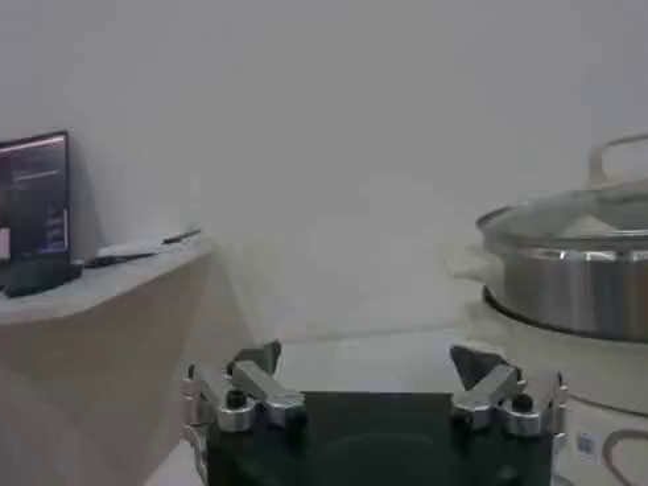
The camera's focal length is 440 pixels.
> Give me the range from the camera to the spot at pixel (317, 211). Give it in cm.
Around 37.7cm
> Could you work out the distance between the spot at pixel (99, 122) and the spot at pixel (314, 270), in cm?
Around 22.7cm
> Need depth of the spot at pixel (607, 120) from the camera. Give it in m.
Around 0.339m
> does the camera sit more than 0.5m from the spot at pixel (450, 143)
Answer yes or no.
No
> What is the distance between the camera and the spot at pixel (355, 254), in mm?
Around 380mm
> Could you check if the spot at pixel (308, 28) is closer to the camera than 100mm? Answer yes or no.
No
